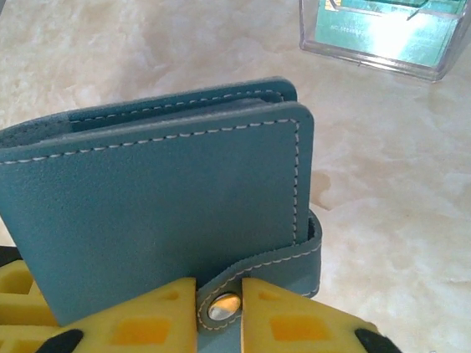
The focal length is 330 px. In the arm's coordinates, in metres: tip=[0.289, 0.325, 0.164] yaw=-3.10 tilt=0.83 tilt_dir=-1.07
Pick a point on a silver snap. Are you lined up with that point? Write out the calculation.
Silver snap: pixel (224, 305)
Spot straight below the gripper: (219, 295)
Gap right in the picture ~ 0.004 m
Gap up in the picture ~ -0.002 m
Picture right, in the arm's axes = (cos(yaw), sin(yaw)) = (cos(-3.10), sin(-3.10)) = (-0.999, -0.042)
Picture up, in the arm's axes = (-sin(yaw), cos(yaw)) = (0.042, -0.999)
Move = gap right * picture right + gap up * picture up = 0.004 * (-0.999, -0.042) + (-0.002) * (0.042, -0.999) = (-0.004, 0.002) m
New position = tip + move = (0.289, 0.325) + (-0.004, 0.002) = (0.285, 0.327) m
Length of the move = sqrt((-0.004)**2 + 0.002**2) = 0.004 m
Lined up (within 0.02 m)? 0.004 < 0.02, so yes
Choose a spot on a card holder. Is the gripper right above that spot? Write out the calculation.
Card holder: pixel (151, 209)
Spot straight below the gripper: (219, 295)
Gap right in the picture ~ -0.003 m
Gap up in the picture ~ 0.020 m
Picture right, in the arm's axes = (cos(yaw), sin(yaw)) = (cos(-3.10), sin(-3.10)) = (-0.999, -0.042)
Picture up, in the arm's axes = (-sin(yaw), cos(yaw)) = (0.042, -0.999)
Move = gap right * picture right + gap up * picture up = -0.003 * (-0.999, -0.042) + 0.020 * (0.042, -0.999) = (0.004, -0.020) m
New position = tip + move = (0.289, 0.325) + (0.004, -0.020) = (0.293, 0.305) m
Length of the move = sqrt(0.004**2 + (-0.020)**2) = 0.02040 m
Lined up (within 0.02 m)? 0.02040 >= 0.02, so no
